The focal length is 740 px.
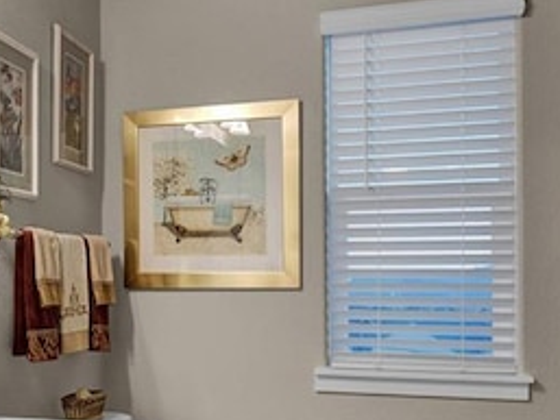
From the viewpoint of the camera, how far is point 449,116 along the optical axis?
8.61ft

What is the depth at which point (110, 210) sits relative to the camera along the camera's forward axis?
280 cm

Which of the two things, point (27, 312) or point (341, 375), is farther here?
point (341, 375)

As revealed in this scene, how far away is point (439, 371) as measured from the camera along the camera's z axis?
2.51 meters

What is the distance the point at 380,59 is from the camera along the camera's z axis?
8.79 feet

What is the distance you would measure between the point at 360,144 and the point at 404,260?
0.43 metres

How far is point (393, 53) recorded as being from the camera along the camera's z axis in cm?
268

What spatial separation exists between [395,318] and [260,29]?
114 cm

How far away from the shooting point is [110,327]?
2.73 meters

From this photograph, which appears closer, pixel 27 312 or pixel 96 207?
pixel 27 312

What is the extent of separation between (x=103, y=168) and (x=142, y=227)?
0.92 ft

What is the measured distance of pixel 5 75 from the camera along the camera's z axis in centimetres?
215

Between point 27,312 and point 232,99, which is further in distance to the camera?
point 232,99

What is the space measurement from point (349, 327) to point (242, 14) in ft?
3.91

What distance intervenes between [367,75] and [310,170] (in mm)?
376

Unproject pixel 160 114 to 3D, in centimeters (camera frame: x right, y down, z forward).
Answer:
(-46, -35, 278)

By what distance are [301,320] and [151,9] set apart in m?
1.30

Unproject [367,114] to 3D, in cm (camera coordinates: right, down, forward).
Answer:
(29, -32, 267)

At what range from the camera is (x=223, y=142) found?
8.95ft

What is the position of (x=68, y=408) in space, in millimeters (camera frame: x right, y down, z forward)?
(-696, 652, 2304)

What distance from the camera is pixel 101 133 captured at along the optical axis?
281 centimetres
